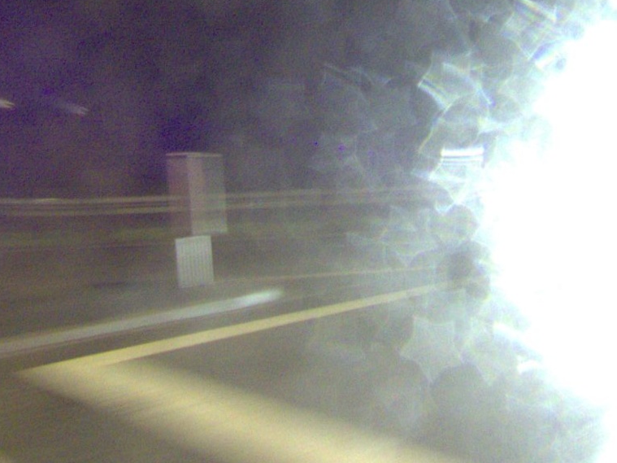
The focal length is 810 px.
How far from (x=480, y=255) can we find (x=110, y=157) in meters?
14.0

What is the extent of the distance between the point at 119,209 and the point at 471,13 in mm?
24403

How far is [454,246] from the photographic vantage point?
11.5 m

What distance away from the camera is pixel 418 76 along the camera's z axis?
38940 millimetres

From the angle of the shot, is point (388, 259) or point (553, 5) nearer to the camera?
point (388, 259)

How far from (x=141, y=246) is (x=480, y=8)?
30.2m

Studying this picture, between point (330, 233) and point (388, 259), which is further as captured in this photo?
point (330, 233)

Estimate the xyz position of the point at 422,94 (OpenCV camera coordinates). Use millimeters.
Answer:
(5530, -6424, 39414)

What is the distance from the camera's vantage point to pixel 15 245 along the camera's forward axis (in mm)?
13330

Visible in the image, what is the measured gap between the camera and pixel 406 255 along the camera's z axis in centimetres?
1034

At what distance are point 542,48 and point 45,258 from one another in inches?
1013

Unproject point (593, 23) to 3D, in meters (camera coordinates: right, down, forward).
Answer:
(11.82, -8.37, 34.04)

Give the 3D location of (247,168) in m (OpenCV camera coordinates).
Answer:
(-1.67, -1.64, 21.99)

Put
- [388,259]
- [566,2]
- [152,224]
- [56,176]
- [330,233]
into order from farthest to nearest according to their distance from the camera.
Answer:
1. [566,2]
2. [152,224]
3. [56,176]
4. [330,233]
5. [388,259]

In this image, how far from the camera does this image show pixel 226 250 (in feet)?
39.2

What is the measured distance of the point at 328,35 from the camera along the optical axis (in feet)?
124

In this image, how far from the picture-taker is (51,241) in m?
13.5

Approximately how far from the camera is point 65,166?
61.6ft

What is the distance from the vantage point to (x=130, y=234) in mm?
13858

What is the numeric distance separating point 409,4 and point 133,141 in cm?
1845

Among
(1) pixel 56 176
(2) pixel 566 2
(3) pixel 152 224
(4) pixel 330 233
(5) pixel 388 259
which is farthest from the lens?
(2) pixel 566 2

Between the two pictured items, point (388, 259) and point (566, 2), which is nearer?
point (388, 259)

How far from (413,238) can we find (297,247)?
6.67 feet
